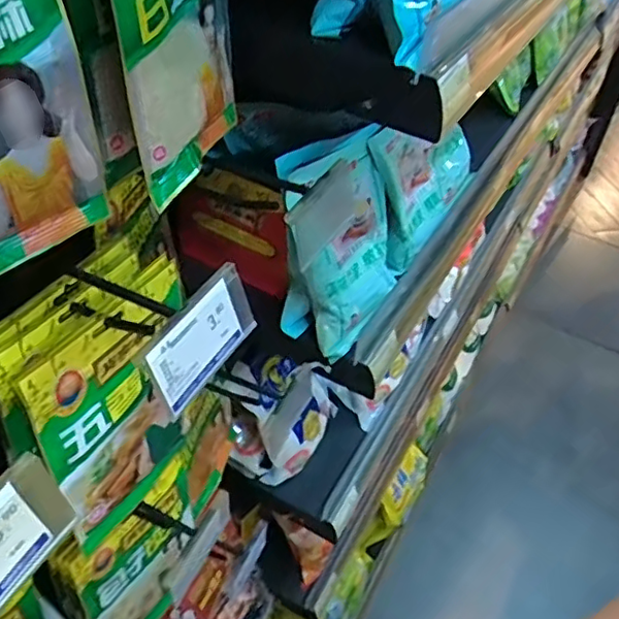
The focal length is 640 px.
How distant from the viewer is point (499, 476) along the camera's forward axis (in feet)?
5.887

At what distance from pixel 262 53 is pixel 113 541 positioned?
444 mm

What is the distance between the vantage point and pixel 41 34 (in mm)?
280

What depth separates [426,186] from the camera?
694mm

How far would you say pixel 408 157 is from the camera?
2.117ft

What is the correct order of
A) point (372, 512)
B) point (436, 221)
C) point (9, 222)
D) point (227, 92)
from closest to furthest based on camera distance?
point (9, 222)
point (227, 92)
point (436, 221)
point (372, 512)

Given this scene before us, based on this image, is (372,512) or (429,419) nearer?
(372,512)

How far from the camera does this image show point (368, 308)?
60.7 centimetres

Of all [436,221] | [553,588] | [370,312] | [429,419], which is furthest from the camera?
[553,588]

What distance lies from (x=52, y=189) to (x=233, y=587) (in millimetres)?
464

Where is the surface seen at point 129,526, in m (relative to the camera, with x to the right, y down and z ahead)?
(-0.145, 0.174, 0.510)

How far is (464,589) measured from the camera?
176.3cm

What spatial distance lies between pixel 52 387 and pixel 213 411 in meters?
0.331

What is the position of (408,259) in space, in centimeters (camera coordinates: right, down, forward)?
(10.5, -5.3, 67.5)

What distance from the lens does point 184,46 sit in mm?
359

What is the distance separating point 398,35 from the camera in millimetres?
398

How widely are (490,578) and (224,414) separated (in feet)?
4.528

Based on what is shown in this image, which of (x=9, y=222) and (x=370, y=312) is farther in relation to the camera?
(x=370, y=312)

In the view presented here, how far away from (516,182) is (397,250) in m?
0.866

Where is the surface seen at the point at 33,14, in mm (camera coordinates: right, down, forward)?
(-119, -127, 275)

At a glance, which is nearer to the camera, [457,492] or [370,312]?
[370,312]

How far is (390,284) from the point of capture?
0.640 metres

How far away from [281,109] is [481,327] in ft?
4.859
